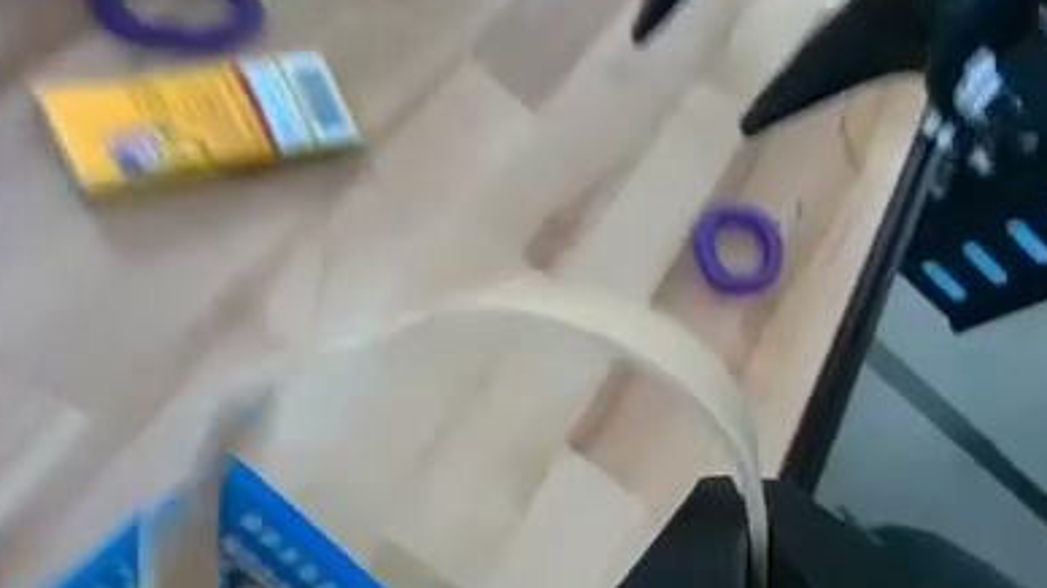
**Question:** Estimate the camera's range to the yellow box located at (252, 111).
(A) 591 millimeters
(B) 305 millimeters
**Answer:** (B) 305 millimeters

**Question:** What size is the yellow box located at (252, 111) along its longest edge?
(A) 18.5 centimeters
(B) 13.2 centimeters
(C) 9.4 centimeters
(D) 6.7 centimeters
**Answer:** (C) 9.4 centimeters

